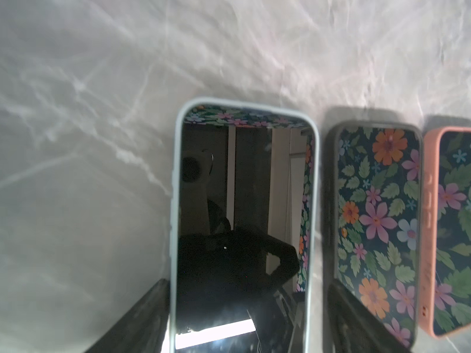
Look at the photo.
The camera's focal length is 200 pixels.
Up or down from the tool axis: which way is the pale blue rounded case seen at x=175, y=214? Up.
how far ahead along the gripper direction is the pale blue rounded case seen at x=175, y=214 0.7 inches.
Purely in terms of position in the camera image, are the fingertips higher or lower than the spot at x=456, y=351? Higher.
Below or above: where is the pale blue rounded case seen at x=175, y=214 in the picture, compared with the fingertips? Above.
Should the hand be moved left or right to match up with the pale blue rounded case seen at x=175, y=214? Left.
